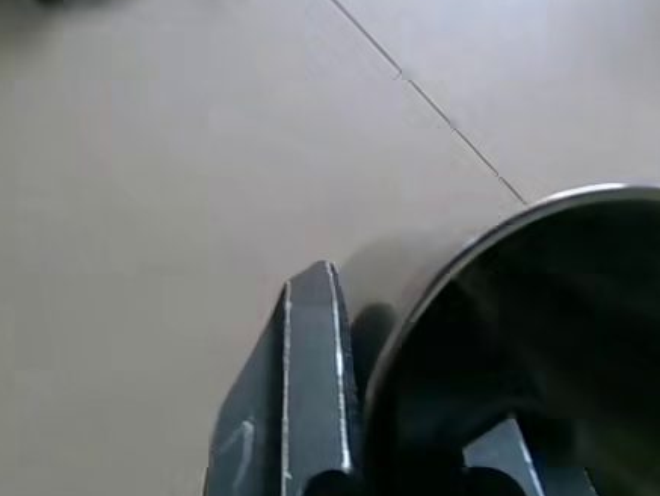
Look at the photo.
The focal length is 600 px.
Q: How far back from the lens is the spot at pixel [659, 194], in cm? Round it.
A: 7 centimeters
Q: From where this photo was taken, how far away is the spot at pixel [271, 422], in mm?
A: 62 millimeters
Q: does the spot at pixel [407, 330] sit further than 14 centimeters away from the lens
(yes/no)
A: no
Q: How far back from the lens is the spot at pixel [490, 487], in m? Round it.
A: 0.06 meters
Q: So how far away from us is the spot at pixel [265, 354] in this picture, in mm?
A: 70 millimeters
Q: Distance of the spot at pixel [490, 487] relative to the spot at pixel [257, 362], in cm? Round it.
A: 3 centimeters
